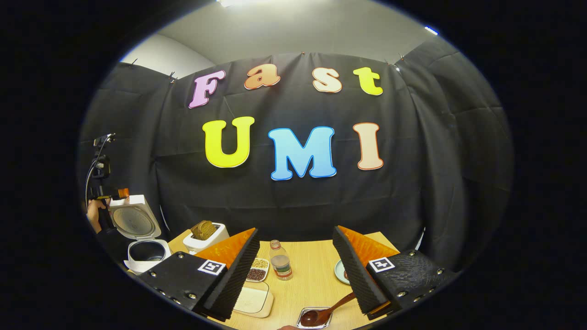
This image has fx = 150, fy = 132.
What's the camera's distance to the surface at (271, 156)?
Roughly 734 mm from the viewpoint.
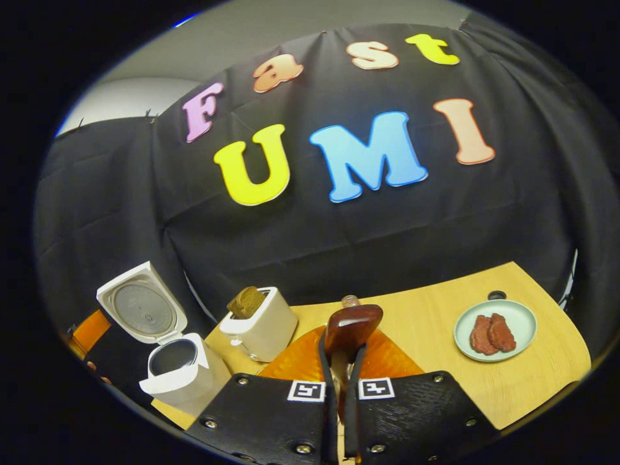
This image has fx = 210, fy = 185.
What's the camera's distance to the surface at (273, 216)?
Roughly 741 mm from the viewpoint.
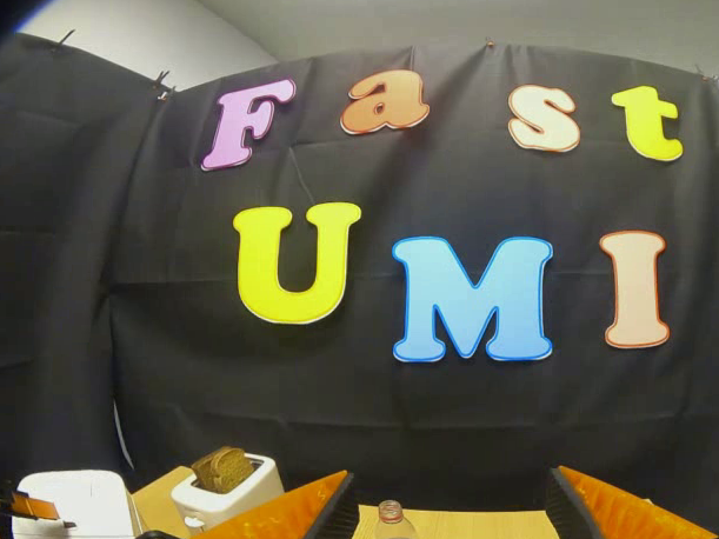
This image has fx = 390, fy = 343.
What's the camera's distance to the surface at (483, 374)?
Roughly 708 mm from the viewpoint.
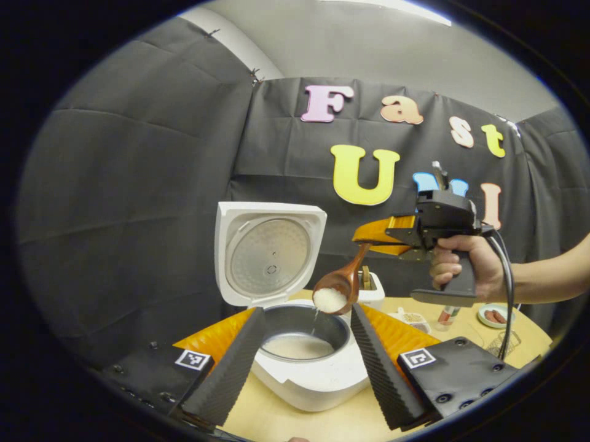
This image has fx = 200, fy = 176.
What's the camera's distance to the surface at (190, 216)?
Roughly 802 mm from the viewpoint.
